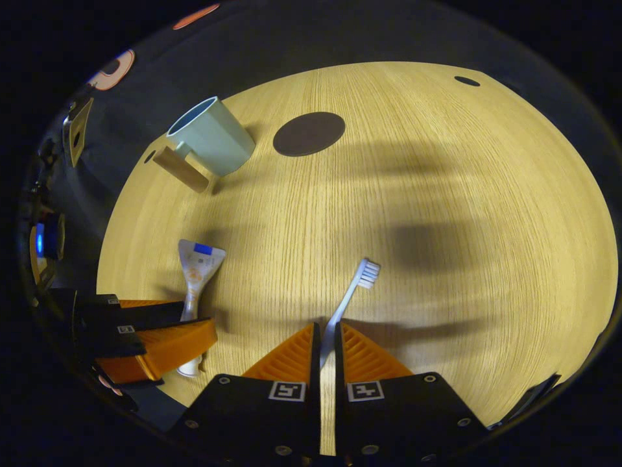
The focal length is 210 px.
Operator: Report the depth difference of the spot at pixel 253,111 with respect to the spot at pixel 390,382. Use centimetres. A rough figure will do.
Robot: Approximately 25 centimetres.
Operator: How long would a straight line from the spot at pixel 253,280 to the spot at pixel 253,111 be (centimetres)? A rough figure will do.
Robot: The distance is about 33 centimetres.
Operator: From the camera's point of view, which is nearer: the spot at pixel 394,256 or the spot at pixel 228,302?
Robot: the spot at pixel 394,256
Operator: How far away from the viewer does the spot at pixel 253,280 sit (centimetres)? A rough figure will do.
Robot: It's roughly 18 centimetres from the lens.
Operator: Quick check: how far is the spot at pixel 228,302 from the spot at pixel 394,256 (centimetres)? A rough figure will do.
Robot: I get 16 centimetres.
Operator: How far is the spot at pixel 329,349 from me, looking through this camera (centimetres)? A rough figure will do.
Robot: Maybe 14 centimetres.
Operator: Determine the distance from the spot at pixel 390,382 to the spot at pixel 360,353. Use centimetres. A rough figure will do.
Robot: Around 4 centimetres.
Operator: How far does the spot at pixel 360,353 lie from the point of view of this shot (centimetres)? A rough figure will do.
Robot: Roughly 10 centimetres.
